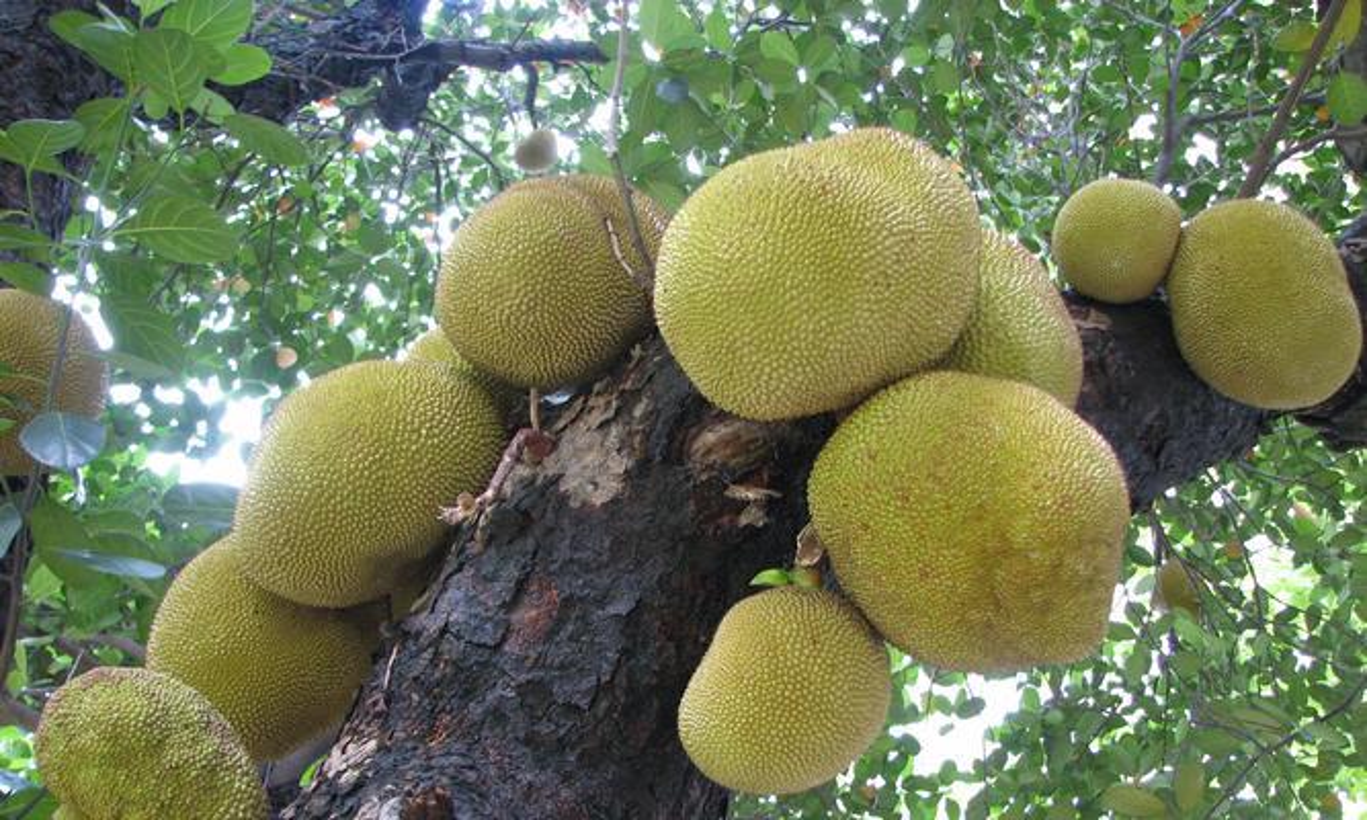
From the lens, the green leaf at [183, 230] is about 1.76 meters away.
Relative to the camera, the small jackfruit at [972, 519] sits at a depth of 1.44 meters.
Seen from the camera, the jackfruit at [816, 273] lies at a depth of 1.49 meters.
The point at [1095, 509] lies at roughly 1.43 meters from the camera.
Along the camera's viewing axis, the point at [263, 679] is 1.70 meters out.
